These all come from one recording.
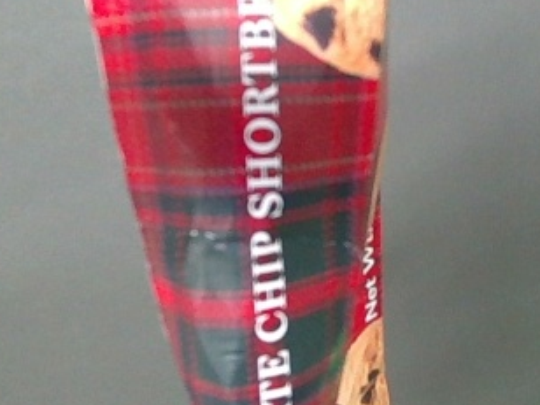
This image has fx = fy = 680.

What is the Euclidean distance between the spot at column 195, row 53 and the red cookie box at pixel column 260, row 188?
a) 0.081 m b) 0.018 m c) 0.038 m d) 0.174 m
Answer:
b
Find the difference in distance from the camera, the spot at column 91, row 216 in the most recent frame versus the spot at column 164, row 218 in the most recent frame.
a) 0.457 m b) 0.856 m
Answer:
a
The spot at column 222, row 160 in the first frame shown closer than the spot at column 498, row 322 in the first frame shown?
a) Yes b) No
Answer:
a
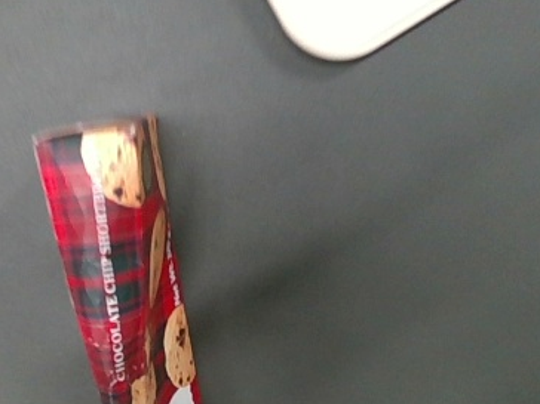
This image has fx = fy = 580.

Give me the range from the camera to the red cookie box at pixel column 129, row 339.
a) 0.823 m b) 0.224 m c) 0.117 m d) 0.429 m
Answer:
b
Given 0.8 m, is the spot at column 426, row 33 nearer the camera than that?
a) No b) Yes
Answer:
b
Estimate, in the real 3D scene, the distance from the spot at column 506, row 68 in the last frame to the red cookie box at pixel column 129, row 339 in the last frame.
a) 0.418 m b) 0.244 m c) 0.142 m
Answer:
b
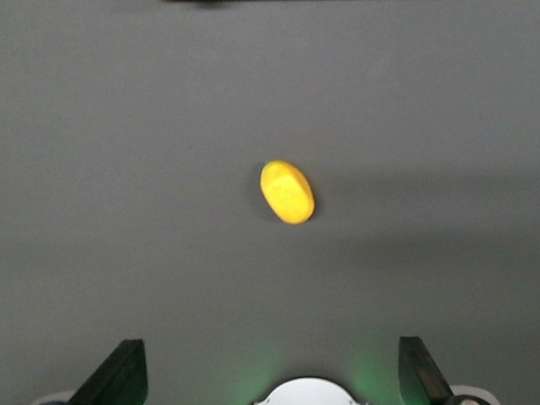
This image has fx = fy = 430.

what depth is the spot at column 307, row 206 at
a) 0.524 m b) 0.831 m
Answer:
a
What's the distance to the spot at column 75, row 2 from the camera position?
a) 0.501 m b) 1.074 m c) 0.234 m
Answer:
a
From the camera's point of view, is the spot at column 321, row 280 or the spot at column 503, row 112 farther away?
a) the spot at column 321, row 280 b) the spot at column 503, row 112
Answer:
a
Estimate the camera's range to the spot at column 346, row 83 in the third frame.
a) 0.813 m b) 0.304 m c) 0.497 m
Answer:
c
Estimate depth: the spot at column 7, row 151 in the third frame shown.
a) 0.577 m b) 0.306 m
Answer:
a
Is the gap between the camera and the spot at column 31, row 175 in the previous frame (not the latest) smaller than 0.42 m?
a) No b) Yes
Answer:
b
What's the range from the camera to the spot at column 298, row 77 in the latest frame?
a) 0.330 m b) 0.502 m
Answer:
b
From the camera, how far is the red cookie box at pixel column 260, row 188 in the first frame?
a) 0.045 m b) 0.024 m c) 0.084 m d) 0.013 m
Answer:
c
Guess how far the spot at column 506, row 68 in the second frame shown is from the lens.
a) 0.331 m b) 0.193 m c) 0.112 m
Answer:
a
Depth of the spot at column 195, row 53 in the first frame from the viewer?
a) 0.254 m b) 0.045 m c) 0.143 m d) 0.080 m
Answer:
d
